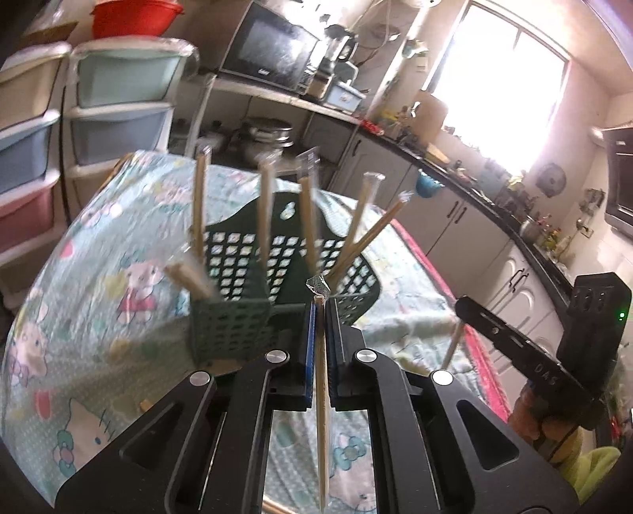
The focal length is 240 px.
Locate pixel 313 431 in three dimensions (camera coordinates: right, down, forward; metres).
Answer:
(-0.003, 0.179, 0.196)

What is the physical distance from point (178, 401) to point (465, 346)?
0.496m

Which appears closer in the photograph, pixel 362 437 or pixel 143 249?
pixel 362 437

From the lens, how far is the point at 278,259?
255mm

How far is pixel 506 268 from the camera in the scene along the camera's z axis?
3.587ft

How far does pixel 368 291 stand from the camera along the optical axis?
0.241m

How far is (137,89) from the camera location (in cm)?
38.5

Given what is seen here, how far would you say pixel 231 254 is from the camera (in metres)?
0.223

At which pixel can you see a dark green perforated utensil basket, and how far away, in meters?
(234, 316), 0.176 meters

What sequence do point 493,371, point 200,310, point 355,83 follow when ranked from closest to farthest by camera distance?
point 200,310 < point 493,371 < point 355,83

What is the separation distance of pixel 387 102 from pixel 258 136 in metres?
1.435

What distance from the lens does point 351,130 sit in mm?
1468

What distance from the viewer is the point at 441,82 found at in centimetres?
154.8

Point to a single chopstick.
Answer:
(323,415)

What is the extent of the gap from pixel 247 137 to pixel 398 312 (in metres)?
0.882

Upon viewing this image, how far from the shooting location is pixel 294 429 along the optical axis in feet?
0.631

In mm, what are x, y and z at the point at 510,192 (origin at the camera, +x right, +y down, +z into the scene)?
(1537, -470, 1425)

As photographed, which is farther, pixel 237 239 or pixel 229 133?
pixel 229 133

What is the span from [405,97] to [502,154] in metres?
0.958
